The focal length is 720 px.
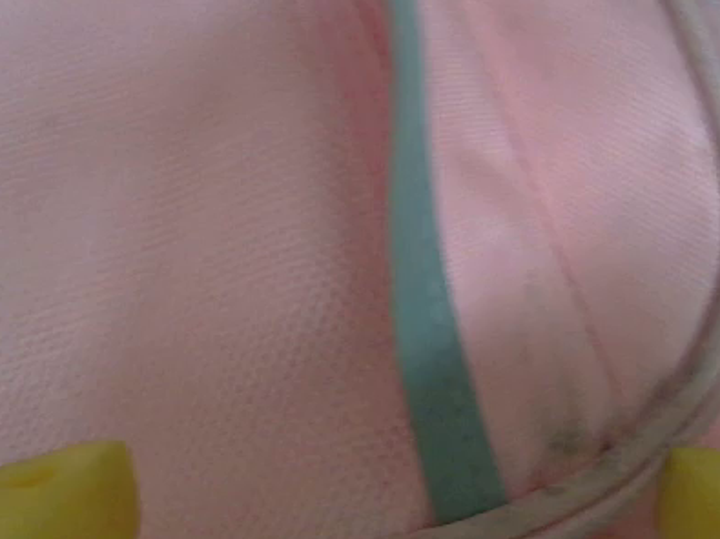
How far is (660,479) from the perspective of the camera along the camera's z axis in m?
0.095

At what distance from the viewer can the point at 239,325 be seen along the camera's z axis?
0.366 feet

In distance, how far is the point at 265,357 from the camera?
0.110 meters

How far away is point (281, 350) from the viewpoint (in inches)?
4.33

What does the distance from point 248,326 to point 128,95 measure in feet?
0.153

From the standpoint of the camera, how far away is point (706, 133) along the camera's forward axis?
4.36 inches

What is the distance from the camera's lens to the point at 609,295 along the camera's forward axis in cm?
11.0

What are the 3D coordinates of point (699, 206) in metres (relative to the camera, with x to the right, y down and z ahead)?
(0.053, -0.010, 0.109)

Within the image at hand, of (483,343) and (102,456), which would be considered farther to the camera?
(483,343)

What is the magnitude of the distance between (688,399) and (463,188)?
46 mm

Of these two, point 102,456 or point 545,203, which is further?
point 545,203

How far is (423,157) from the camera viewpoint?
11.3 centimetres

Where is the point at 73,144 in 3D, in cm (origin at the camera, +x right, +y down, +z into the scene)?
(-4.9, -2.1, 12.3)

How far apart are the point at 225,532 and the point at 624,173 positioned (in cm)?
8.1

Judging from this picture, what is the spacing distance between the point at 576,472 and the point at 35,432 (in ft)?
0.262

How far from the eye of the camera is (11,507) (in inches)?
2.98

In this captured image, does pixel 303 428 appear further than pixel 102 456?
Yes

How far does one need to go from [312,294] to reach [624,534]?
58mm

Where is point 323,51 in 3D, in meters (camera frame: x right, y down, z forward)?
(-0.006, -0.036, 0.118)

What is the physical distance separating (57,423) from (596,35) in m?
0.104

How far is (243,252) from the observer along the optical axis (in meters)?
0.115
